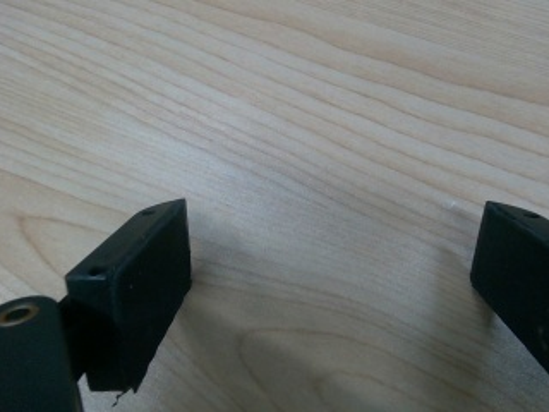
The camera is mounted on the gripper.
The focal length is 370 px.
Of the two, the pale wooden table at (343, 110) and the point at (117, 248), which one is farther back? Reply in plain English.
Ranking the pale wooden table at (343, 110) and the point at (117, 248) by depth, the farther comes out as the pale wooden table at (343, 110).
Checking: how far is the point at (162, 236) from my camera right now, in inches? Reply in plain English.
The camera sees the point at (162, 236) at a depth of 3.0 inches.
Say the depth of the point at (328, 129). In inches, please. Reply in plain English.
Measured from the camera, the point at (328, 129) is 5.0 inches away.
